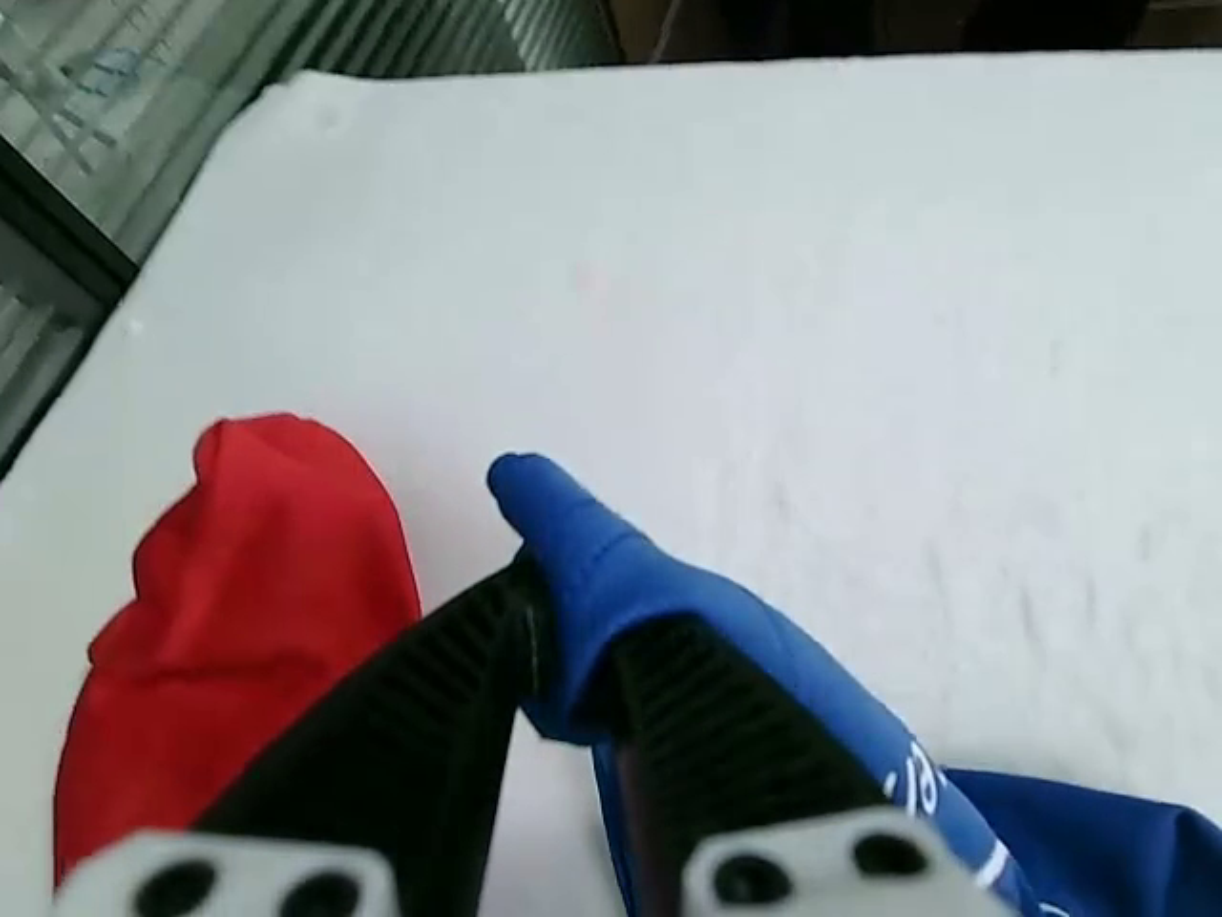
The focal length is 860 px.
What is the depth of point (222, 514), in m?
0.347
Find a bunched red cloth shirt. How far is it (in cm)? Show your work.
Position in the image: (231, 612)
Opposite edges: (64, 748), (371, 470)
Size in the image = √((371 − 64)² + (748 − 470)²) = 414 px
Physical size ≈ 16.9 cm
Depth = focal length × physical size ÷ size in the image = 860 × 16.9 ÷ 414 = 35.1 cm
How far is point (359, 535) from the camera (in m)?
0.355
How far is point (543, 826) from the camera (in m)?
0.313
